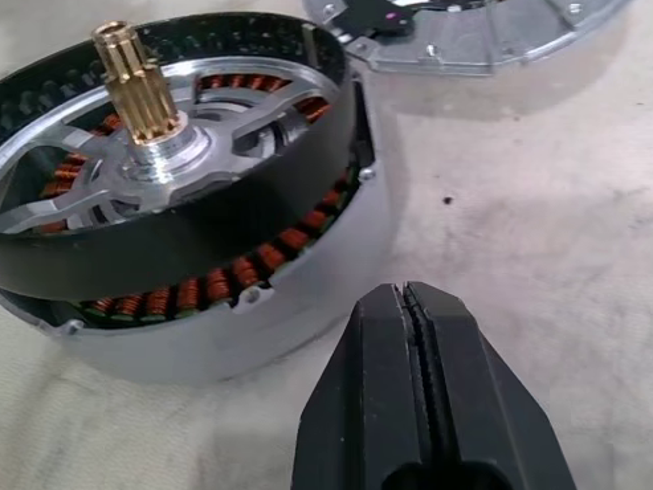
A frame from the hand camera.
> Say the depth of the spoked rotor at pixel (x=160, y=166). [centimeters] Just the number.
11.3
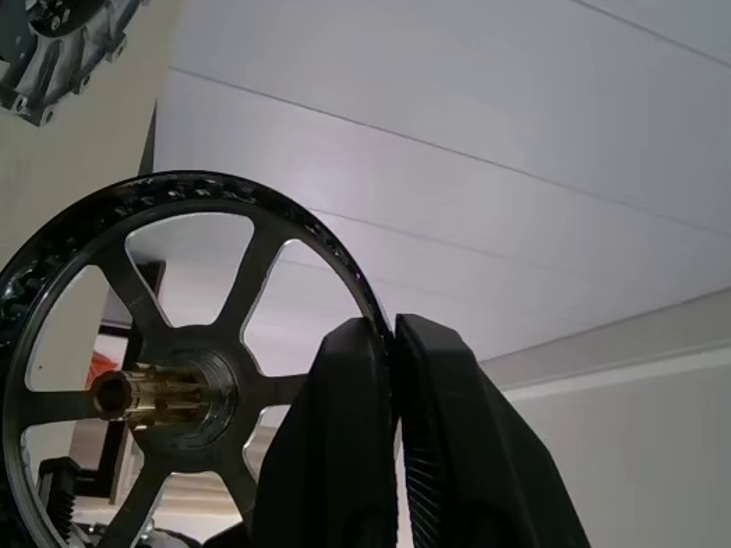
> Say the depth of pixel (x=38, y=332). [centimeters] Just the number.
9.6
